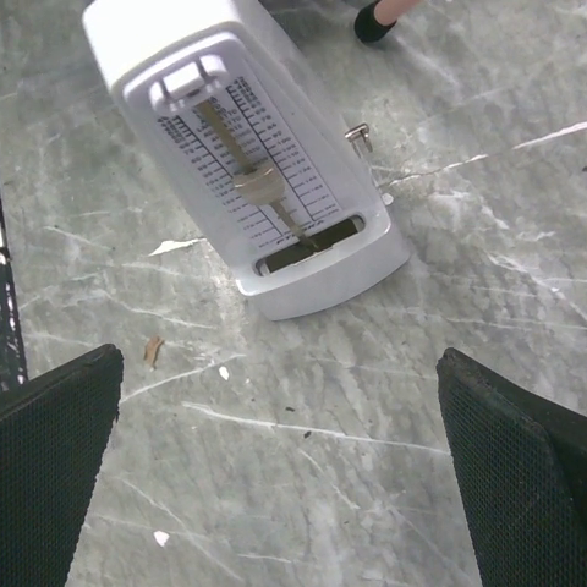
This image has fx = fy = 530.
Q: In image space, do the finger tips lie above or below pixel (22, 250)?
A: Below.
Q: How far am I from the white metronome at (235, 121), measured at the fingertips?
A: About 7 cm.
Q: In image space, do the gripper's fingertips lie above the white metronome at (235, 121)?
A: No.
